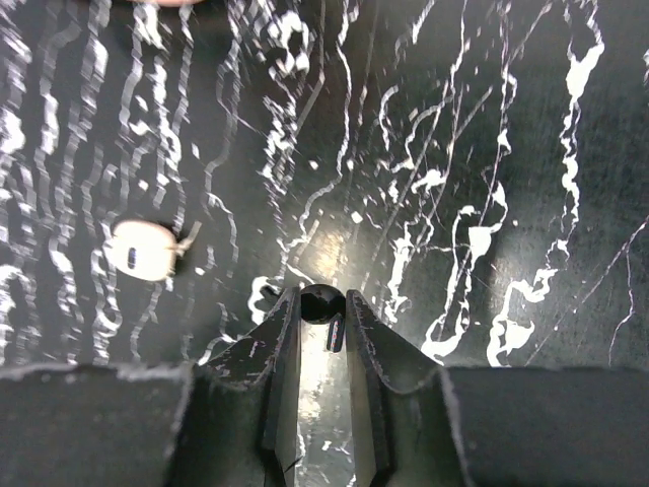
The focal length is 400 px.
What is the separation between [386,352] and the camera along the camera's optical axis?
3.39 inches

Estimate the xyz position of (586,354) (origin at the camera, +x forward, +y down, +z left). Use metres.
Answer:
(0.228, 0.062, -0.150)

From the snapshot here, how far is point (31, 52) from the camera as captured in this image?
14.67 inches

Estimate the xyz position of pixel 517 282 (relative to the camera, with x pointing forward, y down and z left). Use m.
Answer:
(0.239, 0.021, -0.114)

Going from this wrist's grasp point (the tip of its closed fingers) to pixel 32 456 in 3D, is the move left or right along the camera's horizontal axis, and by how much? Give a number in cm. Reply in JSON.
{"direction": "left", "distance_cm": 2.0}

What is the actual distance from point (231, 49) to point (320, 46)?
7.3 cm

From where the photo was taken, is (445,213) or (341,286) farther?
(341,286)

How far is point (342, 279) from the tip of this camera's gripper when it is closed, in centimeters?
12.8

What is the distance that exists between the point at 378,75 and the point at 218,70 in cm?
12.7

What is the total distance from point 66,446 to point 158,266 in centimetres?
30.1

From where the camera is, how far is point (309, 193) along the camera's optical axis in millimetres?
282

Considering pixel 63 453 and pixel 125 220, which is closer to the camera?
pixel 63 453

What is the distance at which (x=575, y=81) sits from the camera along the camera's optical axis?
22.4 centimetres

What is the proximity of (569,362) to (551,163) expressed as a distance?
0.12m

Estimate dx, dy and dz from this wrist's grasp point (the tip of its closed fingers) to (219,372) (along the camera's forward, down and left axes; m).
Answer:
(-0.075, 0.004, 0.019)

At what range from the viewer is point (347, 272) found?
0.904 ft

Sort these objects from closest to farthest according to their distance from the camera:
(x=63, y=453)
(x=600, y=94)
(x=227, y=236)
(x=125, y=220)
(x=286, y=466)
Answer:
(x=63, y=453) → (x=286, y=466) → (x=600, y=94) → (x=227, y=236) → (x=125, y=220)

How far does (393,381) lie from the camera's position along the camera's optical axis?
67 mm

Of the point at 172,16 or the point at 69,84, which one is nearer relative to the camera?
the point at 172,16

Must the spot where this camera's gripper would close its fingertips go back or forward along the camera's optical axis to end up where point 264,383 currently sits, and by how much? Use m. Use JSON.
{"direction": "back", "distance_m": 0.082}

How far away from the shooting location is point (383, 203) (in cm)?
26.5

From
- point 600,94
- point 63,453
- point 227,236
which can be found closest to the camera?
point 63,453

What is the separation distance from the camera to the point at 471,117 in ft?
0.80

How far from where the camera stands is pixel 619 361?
0.22 metres

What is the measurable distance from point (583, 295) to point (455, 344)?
7.9 cm

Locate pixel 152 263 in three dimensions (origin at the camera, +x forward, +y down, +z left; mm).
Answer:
(308, 12, 137)
